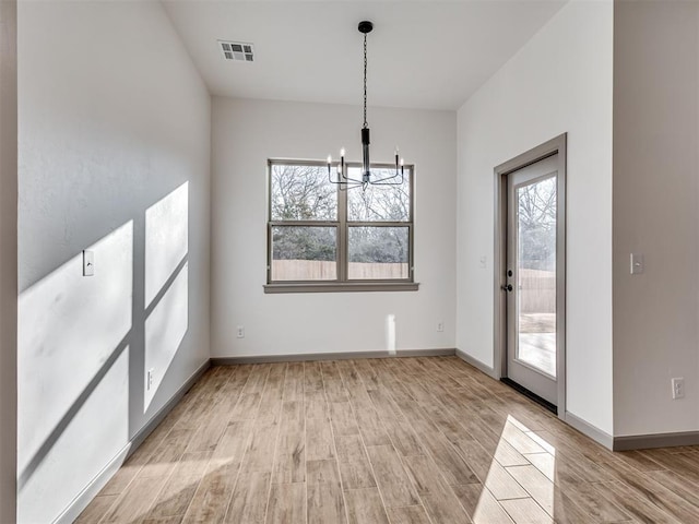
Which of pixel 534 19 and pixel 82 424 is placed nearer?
pixel 82 424

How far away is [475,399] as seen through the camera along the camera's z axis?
3160 mm

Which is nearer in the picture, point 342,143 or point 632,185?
point 632,185

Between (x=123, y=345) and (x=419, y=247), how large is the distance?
3314 millimetres

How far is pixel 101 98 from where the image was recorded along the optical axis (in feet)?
6.23

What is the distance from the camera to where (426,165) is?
14.9 ft

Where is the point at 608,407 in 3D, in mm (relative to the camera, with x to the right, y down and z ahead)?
(1627, 914, 2312)

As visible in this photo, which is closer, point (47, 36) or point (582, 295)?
point (47, 36)

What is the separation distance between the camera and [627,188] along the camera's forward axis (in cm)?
229

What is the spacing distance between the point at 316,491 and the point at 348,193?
10.8 feet

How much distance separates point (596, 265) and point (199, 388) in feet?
11.1

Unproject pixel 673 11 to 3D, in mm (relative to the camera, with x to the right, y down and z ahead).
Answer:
(2041, -1580, 2324)

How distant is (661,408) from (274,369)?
3.26m

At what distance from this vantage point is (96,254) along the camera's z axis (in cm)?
183

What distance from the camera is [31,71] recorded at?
140 cm

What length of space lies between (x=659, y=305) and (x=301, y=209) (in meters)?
3.39

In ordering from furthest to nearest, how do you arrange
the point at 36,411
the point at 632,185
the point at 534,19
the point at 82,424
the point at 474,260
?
1. the point at 474,260
2. the point at 534,19
3. the point at 632,185
4. the point at 82,424
5. the point at 36,411

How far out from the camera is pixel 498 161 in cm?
364

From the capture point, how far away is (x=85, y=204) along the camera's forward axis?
176cm

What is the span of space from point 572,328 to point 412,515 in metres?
1.75

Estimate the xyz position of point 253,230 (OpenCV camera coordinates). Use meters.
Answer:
(-1.10, -0.36, 4.25)

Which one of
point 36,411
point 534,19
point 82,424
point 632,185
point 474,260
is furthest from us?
point 474,260

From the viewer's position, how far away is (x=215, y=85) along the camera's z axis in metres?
3.91
